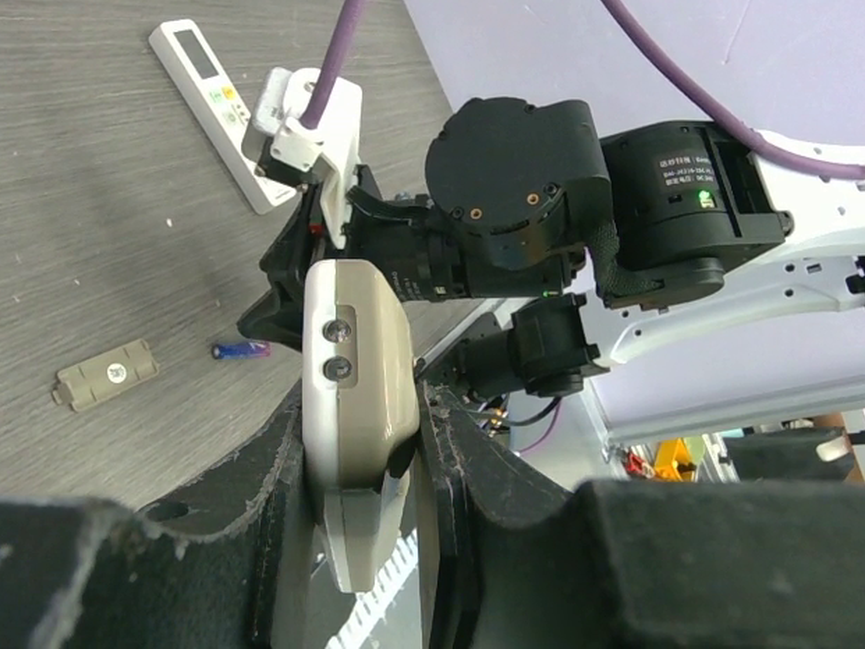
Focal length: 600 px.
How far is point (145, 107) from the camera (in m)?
0.413
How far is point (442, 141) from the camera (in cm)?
24.2
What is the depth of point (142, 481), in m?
0.337
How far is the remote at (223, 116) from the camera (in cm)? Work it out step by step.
Real size ~ 14.9 cm
Endpoints: (166, 23), (279, 205)
Size in pixels = sqrt((279 - 166)**2 + (205 - 23)**2) = 214 px
Distance from the camera = focal length * real size / size in pixels = 600 * 14.9 / 214 = 41.8 cm
